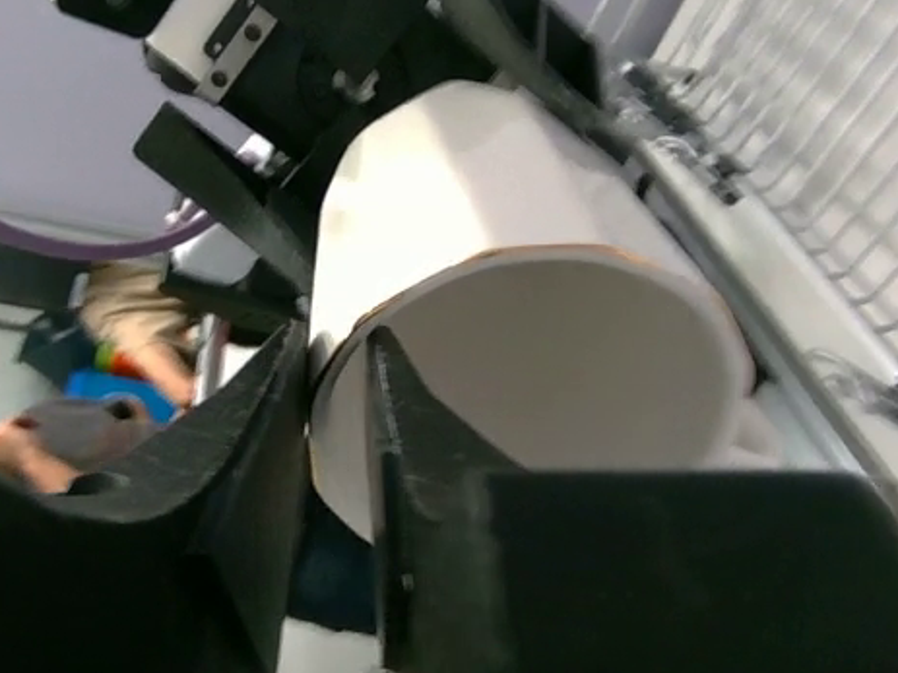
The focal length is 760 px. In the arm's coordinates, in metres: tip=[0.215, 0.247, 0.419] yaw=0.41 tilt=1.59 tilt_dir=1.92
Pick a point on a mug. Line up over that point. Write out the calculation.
Mug: pixel (542, 303)
Where the gripper would land: (630, 394)
Offset right in the image ≈ -0.004 m
Offset up in the image ≈ 0.025 m
Image right, in the arm's axes = (cos(yaw), sin(yaw)) = (cos(0.41), sin(0.41)) = (0.917, 0.399)
Image up, in the arm's axes = (-sin(yaw), cos(yaw)) = (-0.399, 0.917)
Move = offset right × image right + offset up × image up = -0.004 × (0.917, 0.399) + 0.025 × (-0.399, 0.917) = (-0.014, 0.021) m
New position = tip + move = (0.215, 0.247) + (-0.014, 0.021) = (0.201, 0.268) m
Length of the move = √((-0.014)² + 0.021²) = 0.025 m
Lined up already (within 0.02 m)? 0.025 ≥ 0.02, so no
